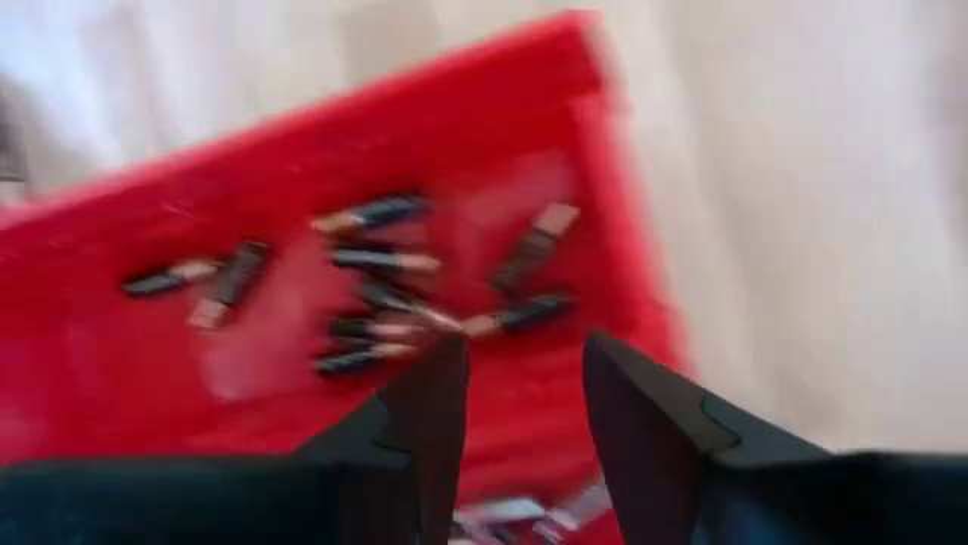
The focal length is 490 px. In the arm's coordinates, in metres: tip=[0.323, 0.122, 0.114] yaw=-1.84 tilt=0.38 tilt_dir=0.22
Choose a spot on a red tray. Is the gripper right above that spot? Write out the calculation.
Red tray: at (91, 395)
Going straight down, the gripper lands at: (552, 310)
Error right in the picture ≈ -0.231 m
Error up in the picture ≈ -0.049 m
Picture right, in the arm's axes = (cos(yaw), sin(yaw)) = (cos(-1.84), sin(-1.84)) = (-0.266, -0.964)
Picture up, in the arm's axes = (-sin(yaw), cos(yaw)) = (0.964, -0.266)
Move = error right * picture right + error up * picture up = -0.231 * (-0.266, -0.964) + (-0.049) * (0.964, -0.266) = (0.014, 0.236) m
Goal = tip + move = (0.323, 0.122) + (0.014, 0.236) = (0.337, 0.358) m
Length of the move = sqrt(0.014^2 + 0.236^2) = 0.236 m
Lined up (within 0.02 m)? 0.236 >= 0.02, so no
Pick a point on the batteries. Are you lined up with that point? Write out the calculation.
Batteries: at (375, 259)
Going straight down, the gripper lands at: (552, 310)
Error right in the picture ≈ -0.078 m
Error up in the picture ≈ 0.021 m
Picture right, in the arm's axes = (cos(yaw), sin(yaw)) = (cos(-1.84), sin(-1.84)) = (-0.266, -0.964)
Picture up, in the arm's axes = (-sin(yaw), cos(yaw)) = (0.964, -0.266)
Move = error right * picture right + error up * picture up = -0.078 * (-0.266, -0.964) + 0.021 * (0.964, -0.266) = (0.041, 0.070) m
Goal = tip + move = (0.323, 0.122) + (0.041, 0.070) = (0.364, 0.192) m
Length of the move = sqrt(0.041^2 + 0.070^2) = 0.081 m
Lined up (within 0.02 m)? 0.081 >= 0.02, so no
